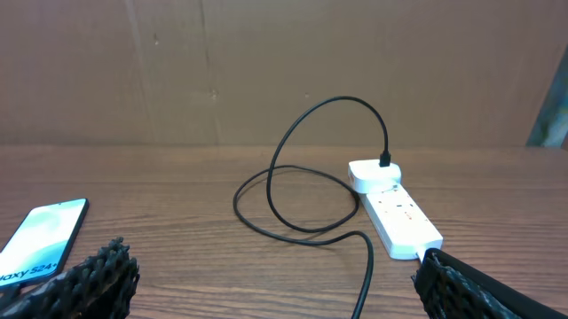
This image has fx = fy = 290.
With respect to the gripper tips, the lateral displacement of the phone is 298 millimeters left.
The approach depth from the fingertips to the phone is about 190 millimeters.
